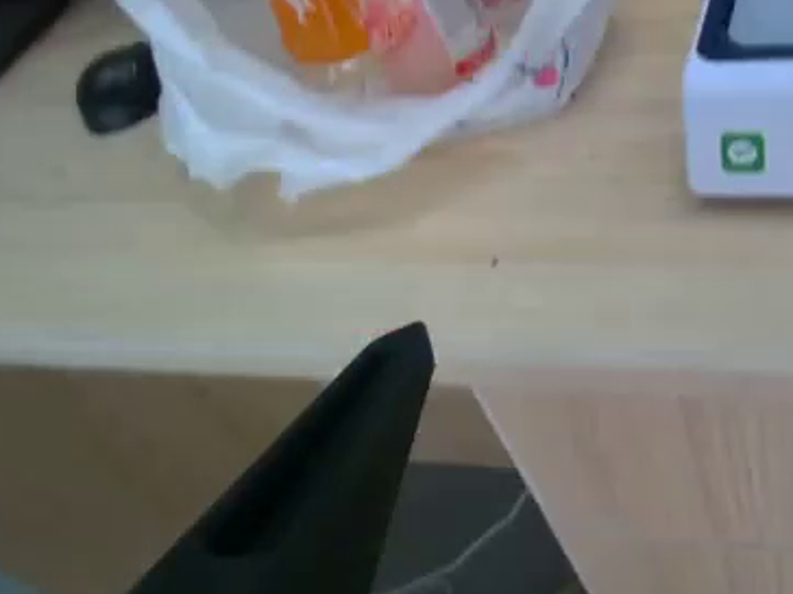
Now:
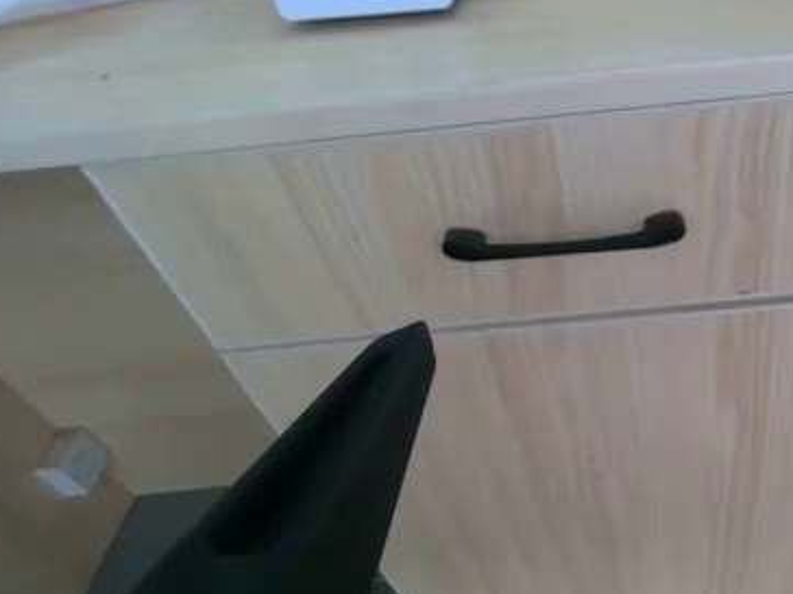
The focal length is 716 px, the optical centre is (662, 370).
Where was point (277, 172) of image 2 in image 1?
[685, 414]
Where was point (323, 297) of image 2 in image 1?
[683, 508]
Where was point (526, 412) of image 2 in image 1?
out of view
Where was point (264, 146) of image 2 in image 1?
[682, 393]
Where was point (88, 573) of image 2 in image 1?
hidden
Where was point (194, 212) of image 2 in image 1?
[576, 433]
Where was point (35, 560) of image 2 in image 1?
hidden
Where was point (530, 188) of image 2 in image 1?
out of view
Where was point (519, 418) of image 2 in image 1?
out of view
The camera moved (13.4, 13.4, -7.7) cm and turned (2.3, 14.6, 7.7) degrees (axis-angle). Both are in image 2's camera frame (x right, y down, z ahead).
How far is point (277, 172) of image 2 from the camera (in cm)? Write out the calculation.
In image 1: (685, 414)
Lens distortion: small
Corrected for the turn = (685, 414) rotated by (-2.3, -14.6, -7.7) degrees = (508, 453)
Shift in y = 453 − 172 = 281 px
Pixels from centre = 453 − 370 = 83 px
Depth = (focal length × move down − pixels from centre × move ahead) ÷ shift = (716 × 13.4 − 83 × (-7.7)) ÷ 281 = (9594.4 − (-639.1)) ÷ 281 = 10233.5 ÷ 281 = 36.4 cm
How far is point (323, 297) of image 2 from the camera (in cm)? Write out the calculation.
In image 1: (683, 508)
Lens distortion: small
Corrected for the turn = (683, 508) rotated by (-2.3, -14.6, -7.7) degrees = (519, 550)
Shift in y = 550 − 297 = 253 px
Pixels from centre = 550 − 370 = 180 px
Depth = (focal length × move down − pixels from centre × move ahead) ÷ shift = (716 × 13.4 − 180 × (-7.7)) ÷ 253 = (9594.4 − (-1386)) ÷ 253 = 10980.4 ÷ 253 = 43.4 cm
